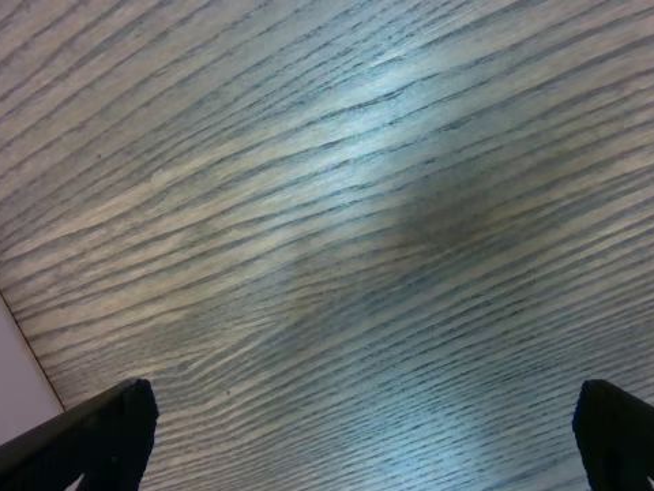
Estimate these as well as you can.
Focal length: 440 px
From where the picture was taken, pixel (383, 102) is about 15 cm away.
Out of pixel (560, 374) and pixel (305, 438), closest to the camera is pixel (560, 374).
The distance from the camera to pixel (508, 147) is 15 cm.
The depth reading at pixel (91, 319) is 19 cm.
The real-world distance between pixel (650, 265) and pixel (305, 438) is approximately 15 cm.
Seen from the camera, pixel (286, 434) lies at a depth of 18 cm.
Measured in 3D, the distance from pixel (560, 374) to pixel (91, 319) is 19 cm.
